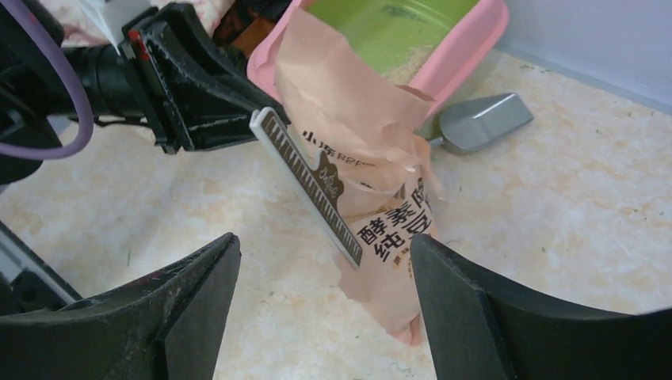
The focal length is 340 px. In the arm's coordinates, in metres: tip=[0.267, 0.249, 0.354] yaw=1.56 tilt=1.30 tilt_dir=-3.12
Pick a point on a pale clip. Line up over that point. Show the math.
Pale clip: at (313, 186)
Where the gripper would land: (349, 292)
Error right in the picture ≈ -0.018 m
Error up in the picture ≈ 0.054 m
Picture right, in the arm's axes = (cos(yaw), sin(yaw)) = (cos(1.56), sin(1.56)) = (0.011, 1.000)
Picture up, in the arm's axes = (-sin(yaw), cos(yaw)) = (-1.000, 0.011)
Move = error right · picture right + error up · picture up = -0.018 · (0.011, 1.000) + 0.054 · (-1.000, 0.011) = (-0.054, -0.017) m
New position = tip + move = (0.267, 0.249) + (-0.054, -0.017) = (0.213, 0.232) m
Length of the move = √((-0.054)² + (-0.017)²) = 0.057 m
Already lined up (within 0.02 m)? 0.057 ≥ 0.02, so no
